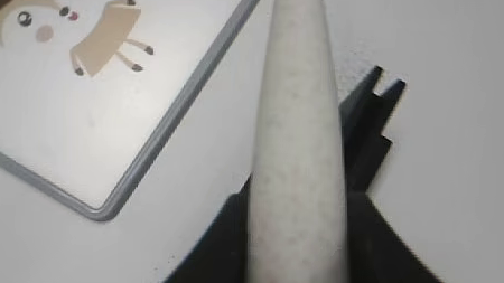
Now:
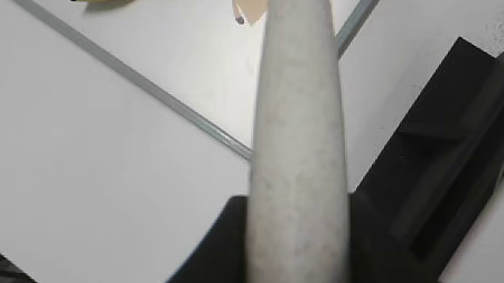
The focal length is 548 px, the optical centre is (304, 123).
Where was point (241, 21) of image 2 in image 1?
[80, 73]
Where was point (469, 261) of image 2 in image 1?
out of view
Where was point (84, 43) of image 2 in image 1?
out of view
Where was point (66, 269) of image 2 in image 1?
out of view
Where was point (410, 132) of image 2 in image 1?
hidden
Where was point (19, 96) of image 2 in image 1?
out of view
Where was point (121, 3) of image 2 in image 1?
out of view
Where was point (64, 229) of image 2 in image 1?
out of view
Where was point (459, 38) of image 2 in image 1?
hidden
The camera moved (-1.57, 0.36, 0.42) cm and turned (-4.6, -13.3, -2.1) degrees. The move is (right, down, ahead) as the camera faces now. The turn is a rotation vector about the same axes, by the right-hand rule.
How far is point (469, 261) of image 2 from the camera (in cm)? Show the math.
Match in image 1: out of view, so can't triangulate
Depth by eye ≈ 37.6 cm
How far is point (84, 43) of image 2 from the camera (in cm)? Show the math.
Match in image 1: out of view, so can't triangulate
Depth by eye ≈ 41.2 cm
